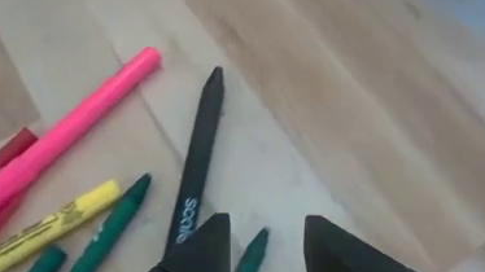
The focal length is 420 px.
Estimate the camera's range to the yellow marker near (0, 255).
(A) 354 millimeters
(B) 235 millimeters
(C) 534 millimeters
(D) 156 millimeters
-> (D) 156 millimeters
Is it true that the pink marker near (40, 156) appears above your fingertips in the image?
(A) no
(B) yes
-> (B) yes
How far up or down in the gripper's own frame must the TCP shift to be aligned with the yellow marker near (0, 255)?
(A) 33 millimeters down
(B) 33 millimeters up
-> (A) 33 millimeters down
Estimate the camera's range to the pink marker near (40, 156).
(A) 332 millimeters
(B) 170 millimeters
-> (B) 170 millimeters
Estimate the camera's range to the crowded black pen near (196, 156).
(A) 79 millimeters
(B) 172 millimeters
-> (B) 172 millimeters
